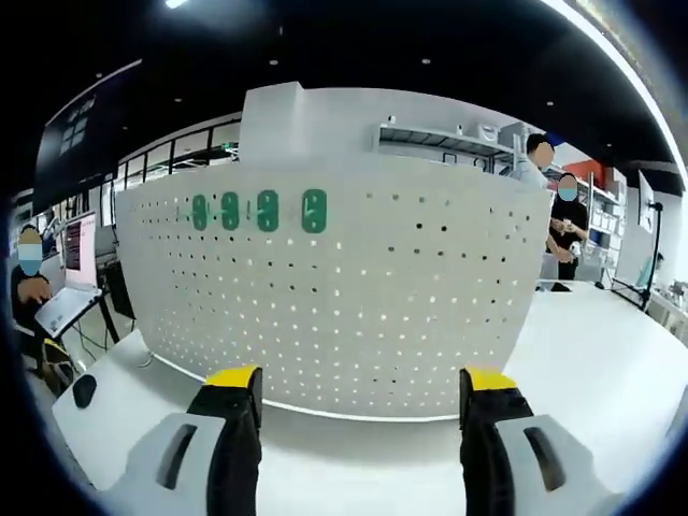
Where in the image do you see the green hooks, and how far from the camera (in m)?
[261,213], 0.222 m

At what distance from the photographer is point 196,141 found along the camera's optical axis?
2.903 metres

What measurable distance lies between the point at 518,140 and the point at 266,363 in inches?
109.57

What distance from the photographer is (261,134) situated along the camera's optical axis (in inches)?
88.65

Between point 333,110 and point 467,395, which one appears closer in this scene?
point 467,395

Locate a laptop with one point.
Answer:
(65,306)

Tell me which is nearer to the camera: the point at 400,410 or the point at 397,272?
the point at 397,272

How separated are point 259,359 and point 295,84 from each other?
303.7 centimetres

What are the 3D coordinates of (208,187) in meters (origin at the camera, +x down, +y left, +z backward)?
(-0.091, 0.178, -0.217)

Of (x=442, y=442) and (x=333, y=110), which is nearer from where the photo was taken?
(x=442, y=442)

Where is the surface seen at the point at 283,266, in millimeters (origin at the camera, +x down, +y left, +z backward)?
(2, 80, -237)

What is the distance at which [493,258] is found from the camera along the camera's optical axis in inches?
8.45

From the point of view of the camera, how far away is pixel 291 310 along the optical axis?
0.253 meters

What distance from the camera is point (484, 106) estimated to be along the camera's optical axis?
2.112m

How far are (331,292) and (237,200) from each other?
14.8 centimetres

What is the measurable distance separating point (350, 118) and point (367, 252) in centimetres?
274.4

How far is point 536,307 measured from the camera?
0.684 metres

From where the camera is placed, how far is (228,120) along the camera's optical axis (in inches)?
109.60

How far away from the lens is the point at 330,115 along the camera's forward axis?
2.346 metres
